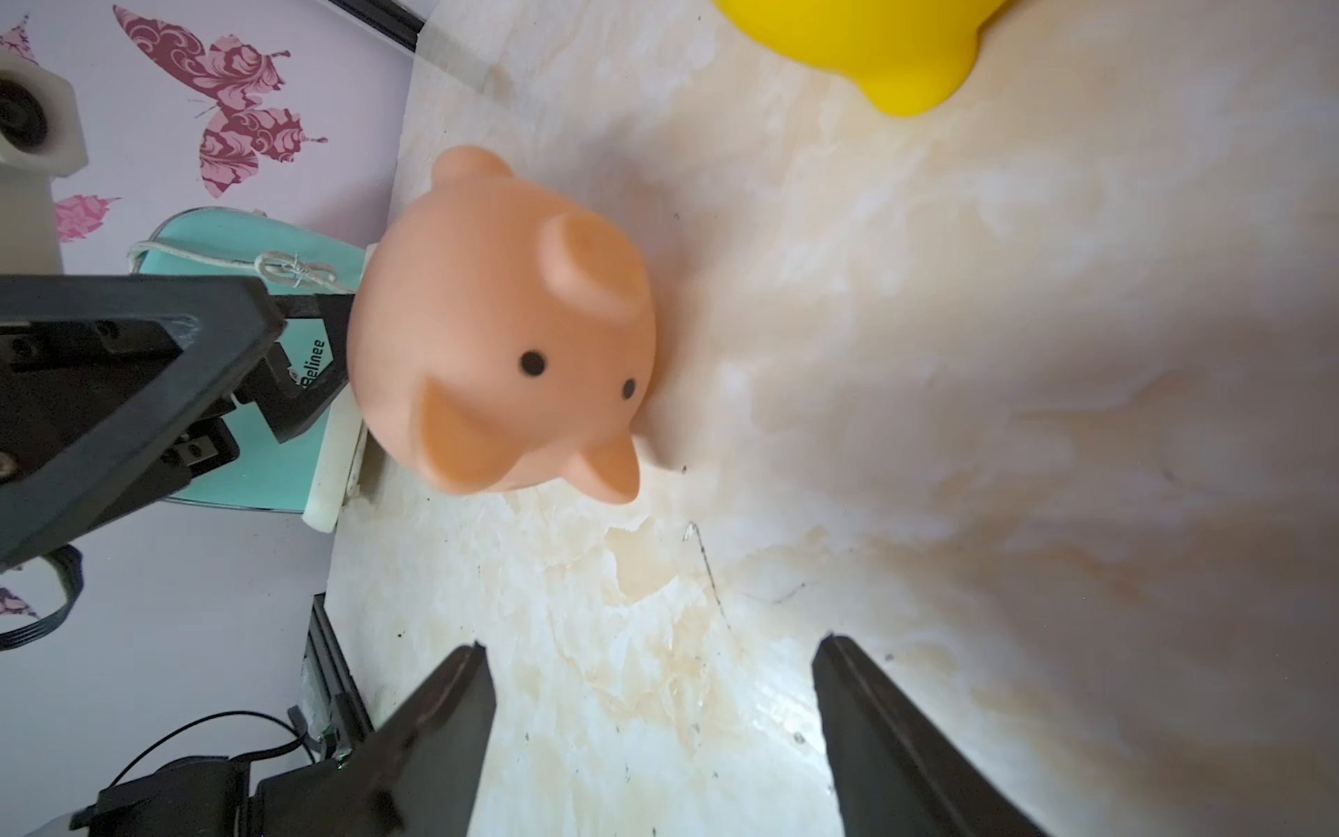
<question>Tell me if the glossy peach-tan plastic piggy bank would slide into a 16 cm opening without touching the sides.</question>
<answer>yep</answer>
